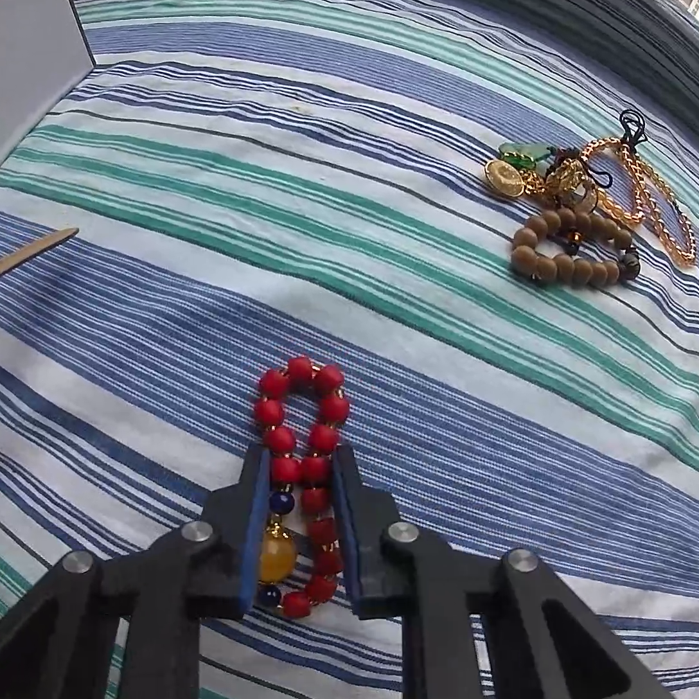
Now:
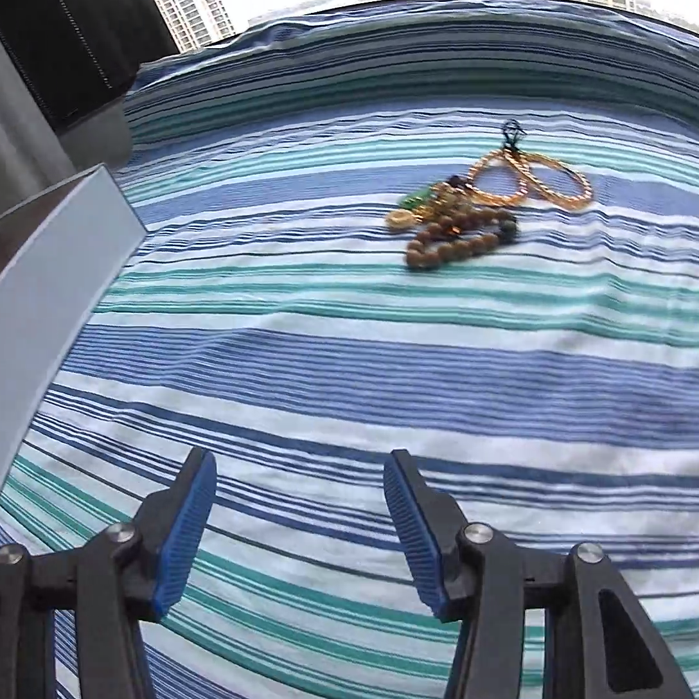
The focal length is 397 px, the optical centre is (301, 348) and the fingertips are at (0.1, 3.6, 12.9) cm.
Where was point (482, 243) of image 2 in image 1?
[605, 273]
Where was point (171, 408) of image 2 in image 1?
[87, 420]
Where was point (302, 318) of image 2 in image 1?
[340, 304]
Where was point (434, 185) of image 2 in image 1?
[548, 148]
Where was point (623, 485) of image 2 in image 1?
[635, 628]
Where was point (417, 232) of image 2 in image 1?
[529, 213]
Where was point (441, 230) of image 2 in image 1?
[558, 226]
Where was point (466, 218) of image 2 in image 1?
[588, 223]
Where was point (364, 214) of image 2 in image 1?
[448, 144]
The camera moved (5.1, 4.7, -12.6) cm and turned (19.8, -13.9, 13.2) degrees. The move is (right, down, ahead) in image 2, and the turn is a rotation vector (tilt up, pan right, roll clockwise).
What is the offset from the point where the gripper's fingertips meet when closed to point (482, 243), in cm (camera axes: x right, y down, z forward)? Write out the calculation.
Match in image 1: (605, 273)
Lens distortion: too large to triangulate
Depth by eye ~ 24.7 cm
Right of the camera ~ 12.5 cm
Down from the camera ~ -7.3 cm
Offset = (right, down, depth) - fingertips = (12.5, -7.3, 24.7) - (0.1, 3.6, 12.9) = (12.4, -10.9, 11.8) cm
Between the fingers? no
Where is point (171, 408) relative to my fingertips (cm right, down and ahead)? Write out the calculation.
Match in image 1: (87, 420)
Lens distortion: large, but it mostly cancels out here
Corrected for the turn = (87, 420) rotated by (-19.8, 13.9, -13.2) degrees = (216, 603)
Parallax in y = 603 - 408 = 195 px
Pixels from centre = 603 - 348 = 255 px
Depth = (focal length * move down - pixels from centre * move ahead) / parallax = (397 * 4.7 - 255 * (-12.6)) / 195 = (1865.9 - (-3213)) / 195 = 5078.9 / 195 = 26.0 cm
Right of the camera ~ -9.0 cm
Down from the camera ~ 4.1 cm
Offset = (right, down, depth) - fingertips = (-9.0, 4.1, 26.0) - (0.1, 3.6, 12.9) = (-9.1, 0.5, 13.1) cm
Between the fingers? no
